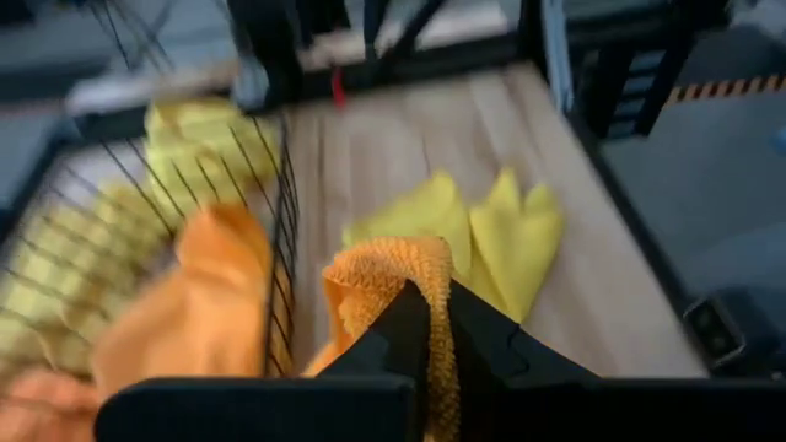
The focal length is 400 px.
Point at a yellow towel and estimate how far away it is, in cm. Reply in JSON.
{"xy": [504, 235], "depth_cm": 37.5}
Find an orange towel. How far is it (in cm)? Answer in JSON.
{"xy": [187, 333], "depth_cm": 35.5}
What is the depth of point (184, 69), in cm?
68.0
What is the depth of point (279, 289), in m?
0.363
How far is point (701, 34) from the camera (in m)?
0.559
